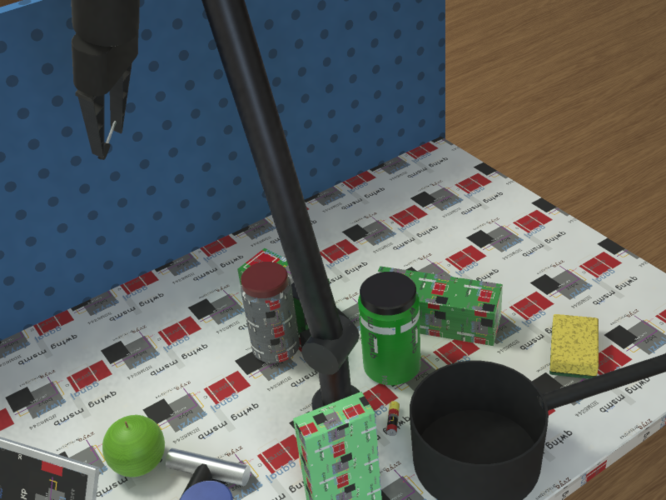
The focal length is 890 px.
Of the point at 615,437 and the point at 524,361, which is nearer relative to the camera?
the point at 615,437

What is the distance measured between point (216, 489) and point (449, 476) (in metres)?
0.281

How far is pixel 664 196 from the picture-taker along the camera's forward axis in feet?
8.438

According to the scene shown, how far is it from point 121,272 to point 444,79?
707 mm

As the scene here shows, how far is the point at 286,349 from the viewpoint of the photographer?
1308mm

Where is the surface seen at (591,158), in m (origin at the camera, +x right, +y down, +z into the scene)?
(0.798, -0.281, 2.749)

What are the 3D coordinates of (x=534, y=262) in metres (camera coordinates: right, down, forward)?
(0.330, 0.020, 1.456)

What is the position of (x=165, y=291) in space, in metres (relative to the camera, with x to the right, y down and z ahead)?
(-0.277, 0.068, 1.473)

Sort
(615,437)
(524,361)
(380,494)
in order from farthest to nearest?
(524,361)
(615,437)
(380,494)

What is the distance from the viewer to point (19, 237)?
1.341 m

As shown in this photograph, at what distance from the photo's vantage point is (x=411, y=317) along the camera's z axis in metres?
1.199

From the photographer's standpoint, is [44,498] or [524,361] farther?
[524,361]

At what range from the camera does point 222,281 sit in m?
1.481

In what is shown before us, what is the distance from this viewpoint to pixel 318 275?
41.99 inches

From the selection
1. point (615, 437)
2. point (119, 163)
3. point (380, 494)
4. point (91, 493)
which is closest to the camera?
point (91, 493)

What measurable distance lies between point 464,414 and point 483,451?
6.5 cm

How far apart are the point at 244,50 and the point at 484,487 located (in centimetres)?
57.7

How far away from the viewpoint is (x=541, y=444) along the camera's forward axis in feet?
3.512

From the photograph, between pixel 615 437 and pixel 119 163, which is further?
pixel 119 163

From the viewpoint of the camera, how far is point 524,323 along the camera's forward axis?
134.7 cm

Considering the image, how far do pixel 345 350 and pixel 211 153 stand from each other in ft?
1.629

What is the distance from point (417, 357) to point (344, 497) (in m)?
0.267

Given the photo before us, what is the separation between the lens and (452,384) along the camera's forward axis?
1185 millimetres
